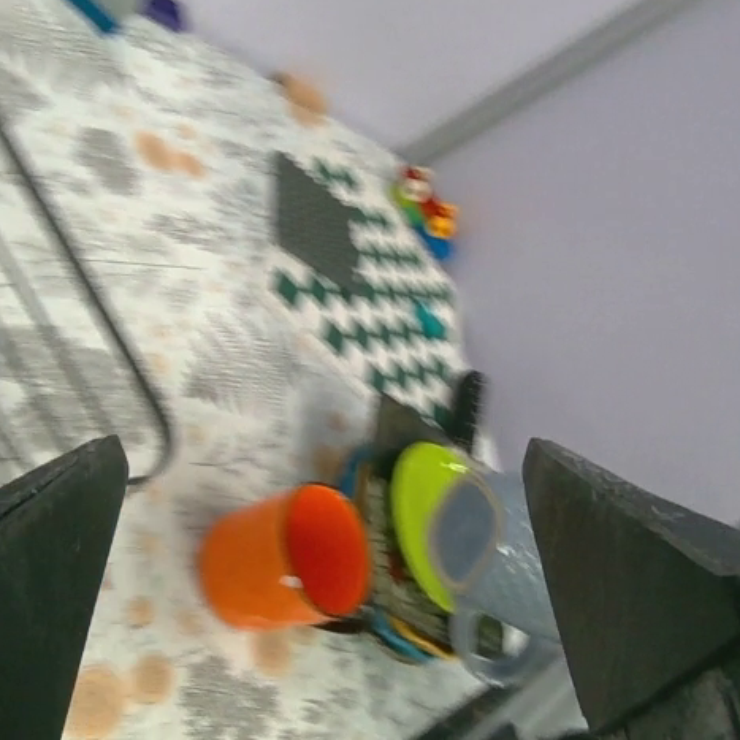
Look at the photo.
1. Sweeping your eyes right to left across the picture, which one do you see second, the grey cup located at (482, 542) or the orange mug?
the orange mug
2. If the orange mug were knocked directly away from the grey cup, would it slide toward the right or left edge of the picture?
left
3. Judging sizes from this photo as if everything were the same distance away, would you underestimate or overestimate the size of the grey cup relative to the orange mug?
overestimate
